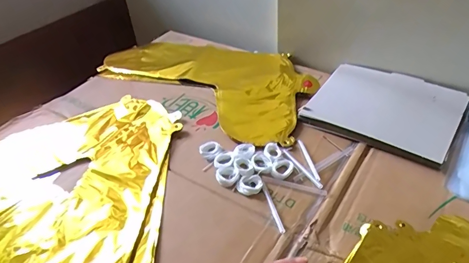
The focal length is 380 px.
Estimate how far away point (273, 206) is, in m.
0.427
